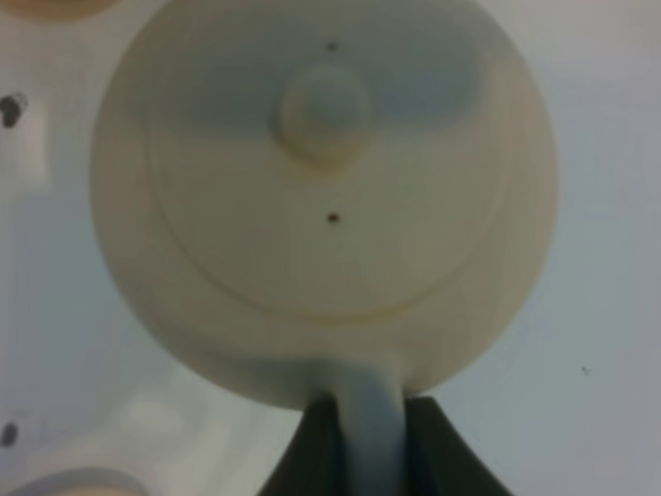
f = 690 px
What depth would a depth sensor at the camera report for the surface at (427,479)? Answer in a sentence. The surface at (427,479) sits about 8.9 cm away.
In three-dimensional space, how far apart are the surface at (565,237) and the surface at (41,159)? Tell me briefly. Around 21.9 cm.
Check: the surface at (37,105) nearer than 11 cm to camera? no
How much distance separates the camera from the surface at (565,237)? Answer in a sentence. That's 30.9 cm.
